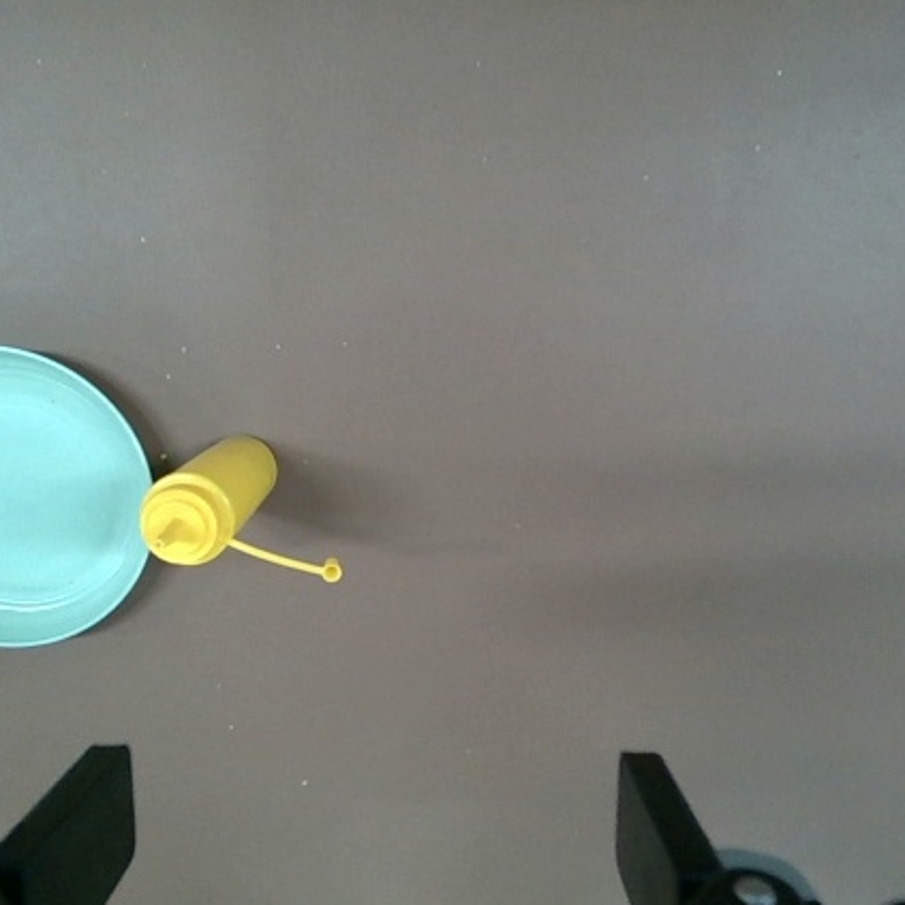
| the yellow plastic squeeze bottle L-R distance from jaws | left by 10.5 centimetres |
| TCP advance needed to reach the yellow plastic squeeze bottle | 24.6 centimetres |
